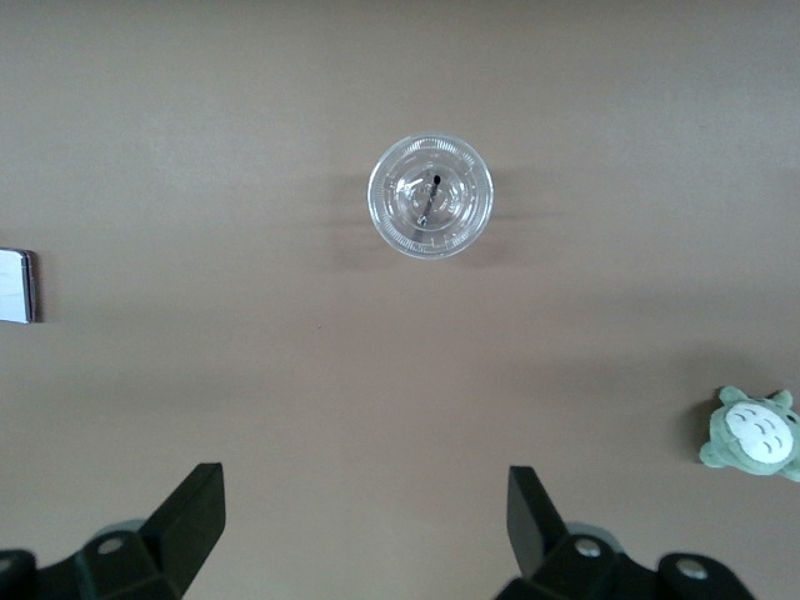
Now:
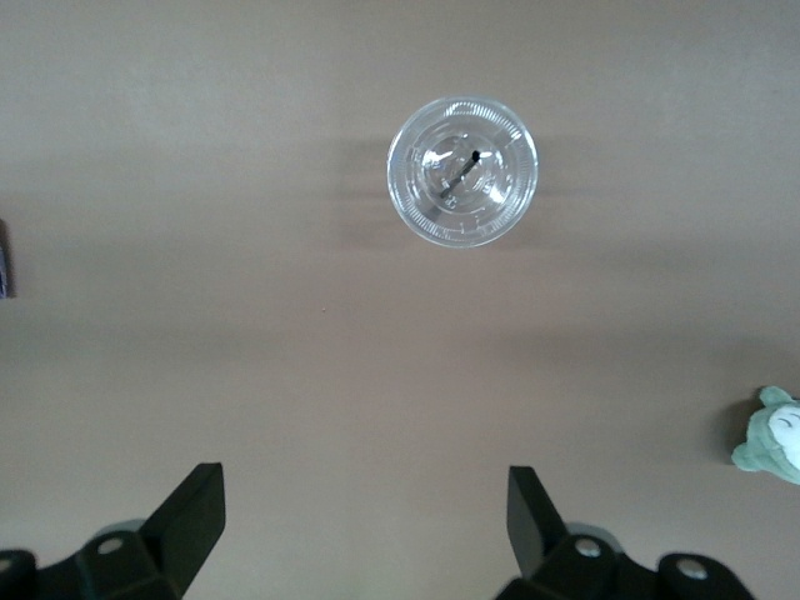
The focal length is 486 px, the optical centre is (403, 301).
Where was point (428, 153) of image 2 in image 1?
[401, 181]
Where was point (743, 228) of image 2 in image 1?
[688, 242]
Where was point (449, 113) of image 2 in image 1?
[417, 147]
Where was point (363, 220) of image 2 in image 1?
[353, 245]
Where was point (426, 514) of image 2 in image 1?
[418, 520]
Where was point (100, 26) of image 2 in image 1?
[128, 87]
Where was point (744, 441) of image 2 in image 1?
[708, 439]
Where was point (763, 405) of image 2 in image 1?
[722, 404]
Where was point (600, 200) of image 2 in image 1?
[561, 222]
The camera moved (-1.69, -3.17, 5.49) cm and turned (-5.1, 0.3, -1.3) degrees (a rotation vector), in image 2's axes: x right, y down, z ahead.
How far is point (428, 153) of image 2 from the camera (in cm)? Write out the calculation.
In image 1: (401, 181)
Lens distortion: small
Without the rotation = (401, 181) rotated by (5.1, -0.3, 1.3) degrees = (402, 134)
Disparity in x = 402 - 428 = -26 px
Pixels from centre = 402 - 403 = -1 px
Depth = (focal length * move right - pixels from centre * move ahead) / disparity = (486 * (-1.69) - (-1) * 5.49) / (-26) = (-821.34 - (-5.49)) / (-26) = -815.85 / (-26) = 31.4 cm
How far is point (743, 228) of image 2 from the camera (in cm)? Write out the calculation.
In image 1: (688, 242)
Lens distortion: small
Without the rotation = (688, 242) rotated by (5.1, -0.3, 1.3) degrees = (690, 204)
Disparity in x = 690 - 743 = -53 px
Pixels from centre = 690 - 403 = 287 px
Depth = (focal length * move right - pixels from centre * move ahead) / disparity = (486 * (-1.69) - 287 * 5.49) / (-53) = (-821.34 - 1575.63) / (-53) = -2396.97 / (-53) = 45.2 cm
